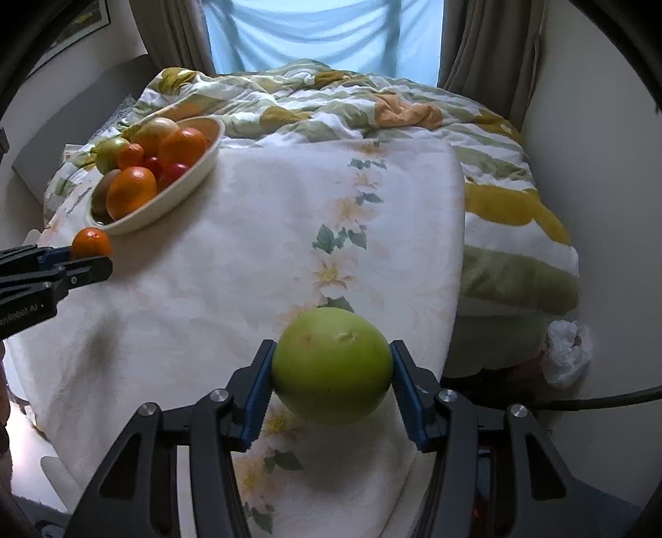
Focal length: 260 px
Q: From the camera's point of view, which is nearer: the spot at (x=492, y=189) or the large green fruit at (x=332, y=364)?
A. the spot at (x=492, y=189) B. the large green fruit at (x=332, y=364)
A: B
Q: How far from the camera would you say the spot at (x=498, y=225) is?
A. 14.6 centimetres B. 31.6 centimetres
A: B
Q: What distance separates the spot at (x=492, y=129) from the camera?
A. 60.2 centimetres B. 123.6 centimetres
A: A
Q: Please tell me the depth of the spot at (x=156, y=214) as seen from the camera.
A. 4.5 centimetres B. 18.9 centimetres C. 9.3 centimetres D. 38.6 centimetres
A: B
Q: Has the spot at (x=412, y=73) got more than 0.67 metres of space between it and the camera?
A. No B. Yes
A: B
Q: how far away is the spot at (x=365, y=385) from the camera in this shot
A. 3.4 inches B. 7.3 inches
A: A
